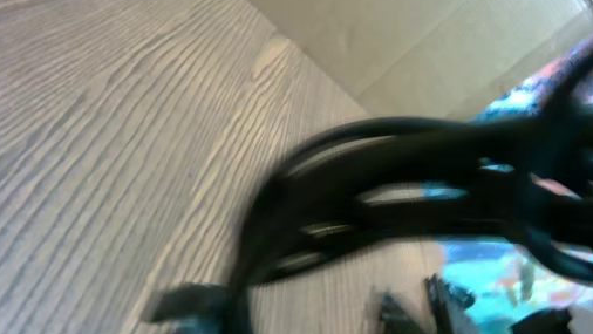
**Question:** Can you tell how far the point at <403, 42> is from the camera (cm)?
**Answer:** 76.6

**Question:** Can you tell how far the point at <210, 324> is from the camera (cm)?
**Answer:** 7.8

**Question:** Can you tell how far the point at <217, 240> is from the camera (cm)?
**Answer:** 33.1

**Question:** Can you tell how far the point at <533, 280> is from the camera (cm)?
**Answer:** 114.3

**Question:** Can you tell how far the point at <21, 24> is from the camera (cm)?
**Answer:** 32.4

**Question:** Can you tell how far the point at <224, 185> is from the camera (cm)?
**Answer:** 37.9

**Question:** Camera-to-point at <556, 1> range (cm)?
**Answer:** 69.4

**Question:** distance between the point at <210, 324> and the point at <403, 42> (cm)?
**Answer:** 78.0

